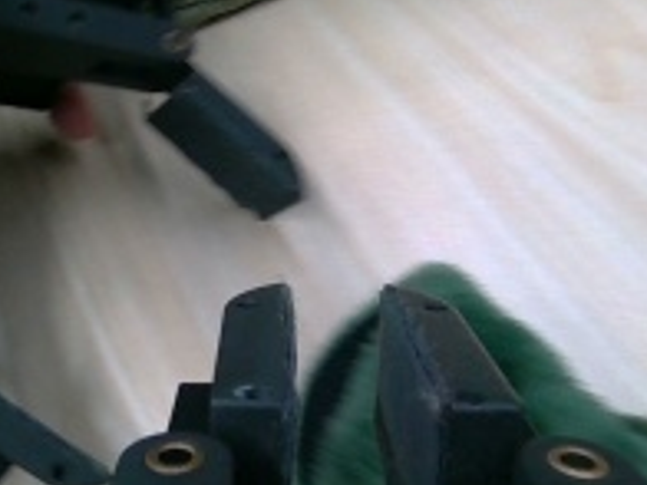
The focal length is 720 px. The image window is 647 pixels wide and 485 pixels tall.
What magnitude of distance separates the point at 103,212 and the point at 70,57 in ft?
0.176

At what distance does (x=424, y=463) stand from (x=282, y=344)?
0.069 ft

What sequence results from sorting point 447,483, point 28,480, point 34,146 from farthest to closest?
point 34,146, point 28,480, point 447,483

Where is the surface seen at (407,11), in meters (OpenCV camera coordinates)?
(0.026, -0.074, 0.241)

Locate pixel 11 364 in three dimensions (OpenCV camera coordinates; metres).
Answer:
(-0.080, 0.031, 0.177)

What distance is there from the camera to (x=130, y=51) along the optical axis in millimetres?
164

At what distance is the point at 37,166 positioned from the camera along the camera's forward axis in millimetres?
217

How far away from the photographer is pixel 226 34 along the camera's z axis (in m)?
0.243

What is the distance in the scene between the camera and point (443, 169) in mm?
200

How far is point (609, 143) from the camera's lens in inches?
7.88

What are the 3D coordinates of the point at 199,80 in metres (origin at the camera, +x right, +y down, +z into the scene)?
(-0.030, -0.039, 0.173)

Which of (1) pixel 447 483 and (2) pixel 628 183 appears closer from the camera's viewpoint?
(1) pixel 447 483

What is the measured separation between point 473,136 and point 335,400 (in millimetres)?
110

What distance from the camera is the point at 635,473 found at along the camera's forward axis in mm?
67

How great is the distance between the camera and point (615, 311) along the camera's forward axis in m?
0.171

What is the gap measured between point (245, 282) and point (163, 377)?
3.3 centimetres

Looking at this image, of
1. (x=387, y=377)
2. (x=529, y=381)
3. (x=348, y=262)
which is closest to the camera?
(x=387, y=377)

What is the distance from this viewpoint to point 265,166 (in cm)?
17.7

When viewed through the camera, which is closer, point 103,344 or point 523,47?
point 103,344

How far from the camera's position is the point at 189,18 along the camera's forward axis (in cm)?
23.8

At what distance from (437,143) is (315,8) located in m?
0.073

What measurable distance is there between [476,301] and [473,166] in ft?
0.233

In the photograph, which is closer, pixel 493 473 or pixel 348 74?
pixel 493 473
